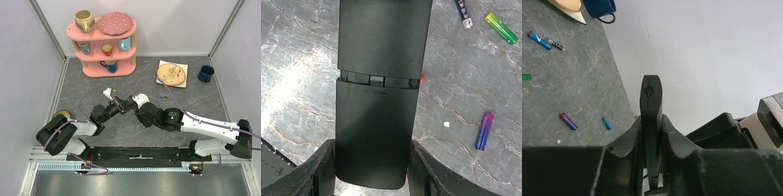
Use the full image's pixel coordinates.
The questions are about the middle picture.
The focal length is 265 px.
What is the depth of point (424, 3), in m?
0.106
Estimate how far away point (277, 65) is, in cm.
29.8
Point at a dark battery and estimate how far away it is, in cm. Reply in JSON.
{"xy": [463, 6], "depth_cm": 28.0}
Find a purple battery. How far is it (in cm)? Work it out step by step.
Pixel: (484, 130)
Edge pixels: (478, 150), (489, 112)
Apparent span = √((489 - 478)² + (150 - 112)²) = 40 px
True span ≈ 4.4 cm
Distance from the camera = focal length · true span / apparent span = 265 · 4.4 / 40 = 29.1 cm
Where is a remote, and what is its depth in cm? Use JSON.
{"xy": [376, 106], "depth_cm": 12.3}
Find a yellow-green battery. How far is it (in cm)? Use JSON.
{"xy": [501, 28], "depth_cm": 28.2}
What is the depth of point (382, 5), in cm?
10.6
